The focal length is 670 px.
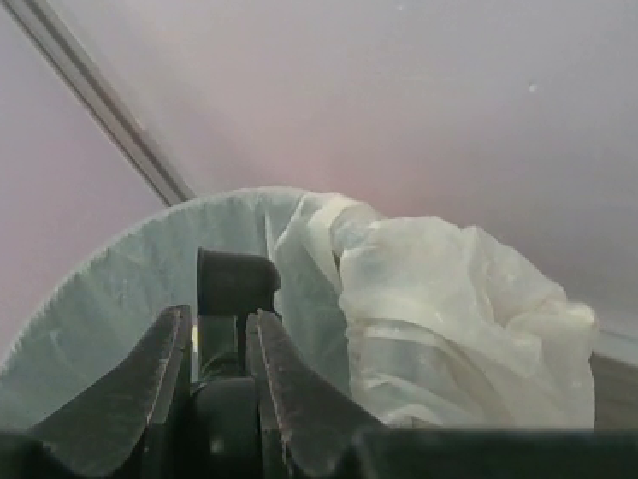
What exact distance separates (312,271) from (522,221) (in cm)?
21.3

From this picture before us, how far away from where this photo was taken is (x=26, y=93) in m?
0.653

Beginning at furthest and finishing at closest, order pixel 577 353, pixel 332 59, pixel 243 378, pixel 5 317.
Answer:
1. pixel 5 317
2. pixel 332 59
3. pixel 577 353
4. pixel 243 378

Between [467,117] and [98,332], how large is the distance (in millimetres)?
264

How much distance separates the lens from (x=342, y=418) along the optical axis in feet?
0.286

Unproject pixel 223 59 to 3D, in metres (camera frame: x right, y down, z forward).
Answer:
(-0.077, -0.145, 0.535)

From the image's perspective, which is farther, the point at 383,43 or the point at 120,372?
the point at 383,43

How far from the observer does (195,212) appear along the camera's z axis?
0.370 metres

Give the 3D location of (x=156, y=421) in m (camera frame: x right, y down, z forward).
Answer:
(-0.020, 0.023, 0.083)

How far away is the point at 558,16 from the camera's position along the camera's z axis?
1.135 feet

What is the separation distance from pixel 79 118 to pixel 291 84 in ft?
0.996

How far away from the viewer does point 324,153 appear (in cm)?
56.7

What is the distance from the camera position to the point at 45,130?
0.676 meters

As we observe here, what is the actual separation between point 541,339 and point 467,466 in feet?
0.829

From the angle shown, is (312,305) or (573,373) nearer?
(573,373)

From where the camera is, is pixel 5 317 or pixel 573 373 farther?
pixel 5 317

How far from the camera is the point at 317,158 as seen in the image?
1.904ft

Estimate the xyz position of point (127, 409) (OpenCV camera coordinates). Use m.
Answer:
(-0.025, 0.022, 0.086)

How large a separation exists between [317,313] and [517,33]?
180mm

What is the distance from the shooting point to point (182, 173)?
78.1cm

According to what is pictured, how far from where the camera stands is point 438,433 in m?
0.036

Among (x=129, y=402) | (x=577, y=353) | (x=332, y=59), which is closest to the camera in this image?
(x=129, y=402)
